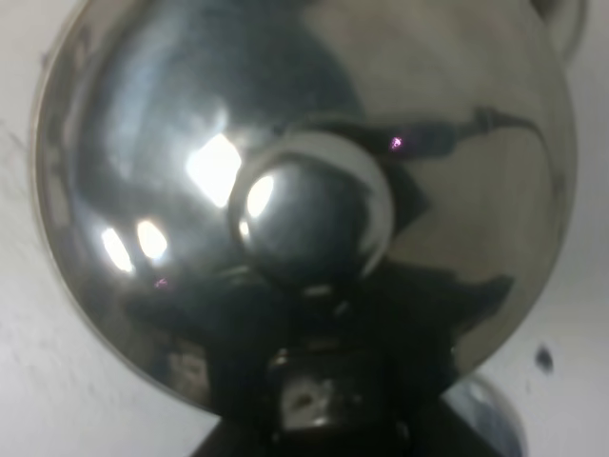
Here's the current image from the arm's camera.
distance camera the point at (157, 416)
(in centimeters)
roughly 25.7 cm
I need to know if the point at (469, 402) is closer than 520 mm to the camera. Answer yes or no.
yes
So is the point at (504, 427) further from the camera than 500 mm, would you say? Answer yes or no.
no
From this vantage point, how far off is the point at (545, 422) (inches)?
roughly 10.5 in
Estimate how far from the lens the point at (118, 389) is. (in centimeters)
roughly 25.6 cm
